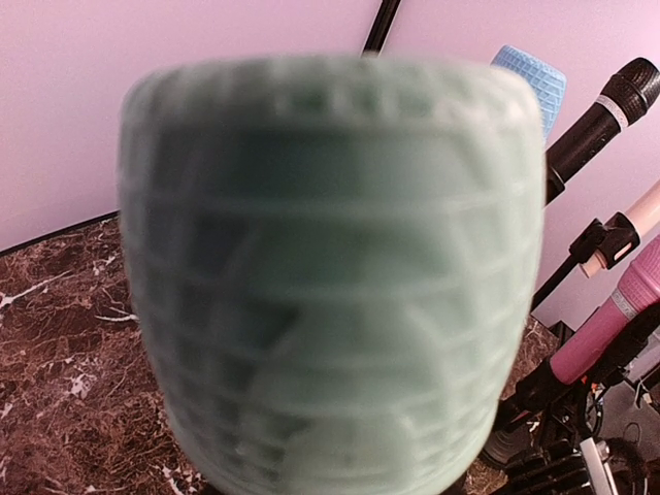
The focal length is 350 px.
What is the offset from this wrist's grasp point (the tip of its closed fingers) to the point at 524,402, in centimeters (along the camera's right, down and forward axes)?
(18.2, 8.5, 17.1)

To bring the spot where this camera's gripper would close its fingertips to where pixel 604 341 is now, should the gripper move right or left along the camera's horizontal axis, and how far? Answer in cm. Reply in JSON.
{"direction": "right", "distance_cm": 23.1}

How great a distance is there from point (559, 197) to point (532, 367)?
35.2 centimetres

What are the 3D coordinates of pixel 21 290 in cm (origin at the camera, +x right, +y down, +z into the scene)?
(-38.7, 5.3, 34.0)

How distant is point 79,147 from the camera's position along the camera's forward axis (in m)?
0.410

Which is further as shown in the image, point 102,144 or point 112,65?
point 102,144

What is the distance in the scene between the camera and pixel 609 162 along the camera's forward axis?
52.8cm

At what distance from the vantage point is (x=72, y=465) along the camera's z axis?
0.232 metres

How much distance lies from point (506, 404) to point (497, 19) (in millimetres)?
720

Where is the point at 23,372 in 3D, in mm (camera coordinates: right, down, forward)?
(-323, 134, 272)

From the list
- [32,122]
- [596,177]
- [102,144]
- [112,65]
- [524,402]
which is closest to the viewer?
[524,402]

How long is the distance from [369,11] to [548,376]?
2.599ft

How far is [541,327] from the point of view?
0.643 meters

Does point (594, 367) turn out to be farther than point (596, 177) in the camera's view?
No

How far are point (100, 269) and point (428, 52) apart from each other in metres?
0.775

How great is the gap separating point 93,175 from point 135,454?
20.40 inches

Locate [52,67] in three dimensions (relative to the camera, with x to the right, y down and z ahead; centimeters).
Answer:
(-33.3, -22.4, 30.8)

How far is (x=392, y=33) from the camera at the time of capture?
28.83 inches

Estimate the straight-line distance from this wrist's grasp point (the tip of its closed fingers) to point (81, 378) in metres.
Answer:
0.343

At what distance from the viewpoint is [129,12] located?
342mm

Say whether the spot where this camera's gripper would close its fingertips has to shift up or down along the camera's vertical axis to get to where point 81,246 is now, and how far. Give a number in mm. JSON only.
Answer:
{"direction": "up", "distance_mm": 57}

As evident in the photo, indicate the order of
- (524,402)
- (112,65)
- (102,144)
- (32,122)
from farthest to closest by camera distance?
(102,144)
(112,65)
(32,122)
(524,402)

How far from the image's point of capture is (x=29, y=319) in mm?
319

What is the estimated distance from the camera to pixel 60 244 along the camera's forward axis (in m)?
0.416

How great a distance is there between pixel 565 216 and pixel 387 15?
606mm

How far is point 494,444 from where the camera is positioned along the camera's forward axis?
0.262 feet

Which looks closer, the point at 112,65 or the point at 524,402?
the point at 524,402
